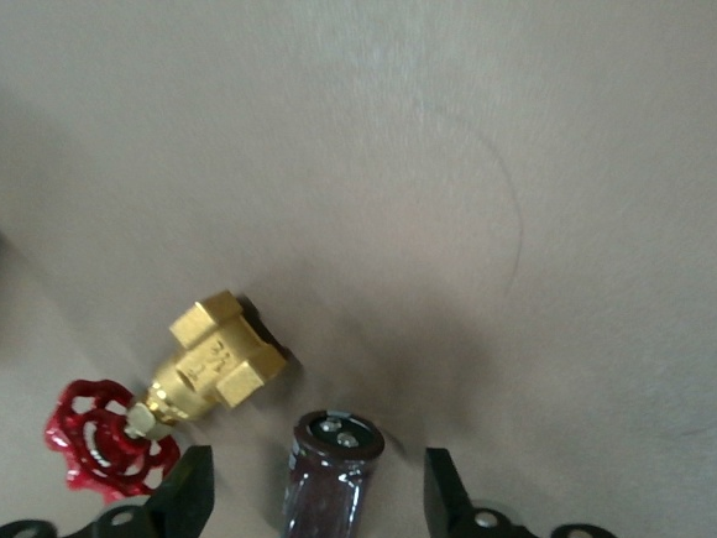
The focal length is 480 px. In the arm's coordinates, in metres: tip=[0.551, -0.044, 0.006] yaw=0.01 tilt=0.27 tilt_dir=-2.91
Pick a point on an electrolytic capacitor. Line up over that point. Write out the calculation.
Electrolytic capacitor: pixel (325, 489)
Spot straight below the gripper: (317, 483)
Offset right in the image ≈ 0.009 m
Offset up in the image ≈ 0.010 m
Image right, in the arm's axes = (cos(yaw), sin(yaw)) = (cos(0.01), sin(0.01)) = (1.000, 0.010)
Image up, in the arm's axes = (-sin(yaw), cos(yaw)) = (-0.010, 1.000)
Move = offset right × image right + offset up × image up = 0.009 × (1.000, 0.010) + 0.010 × (-0.010, 1.000) = (0.009, 0.010) m
Goal = tip + move = (0.551, -0.044) + (0.009, 0.010) = (0.560, -0.034) m
Distance to move = √(0.009² + 0.010²) = 0.013 m
Already lined up (within 0.02 m)? 0.013 < 0.02, so yes
